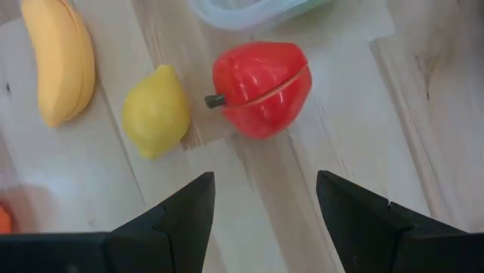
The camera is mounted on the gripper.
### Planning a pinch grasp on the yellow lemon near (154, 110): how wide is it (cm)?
About 4.5 cm.

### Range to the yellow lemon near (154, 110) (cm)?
About 15.0 cm.

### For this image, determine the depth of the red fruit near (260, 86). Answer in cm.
About 13.5 cm.

